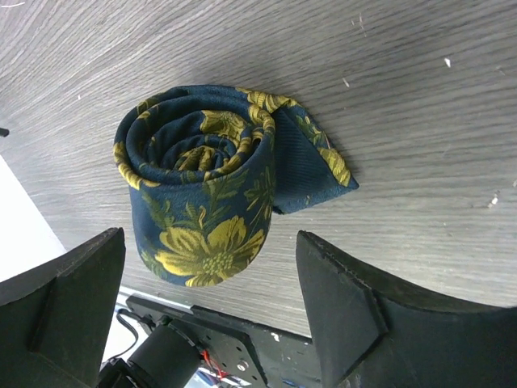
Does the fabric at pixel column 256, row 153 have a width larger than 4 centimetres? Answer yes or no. yes
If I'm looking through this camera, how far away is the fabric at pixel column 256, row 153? about 13.2 centimetres
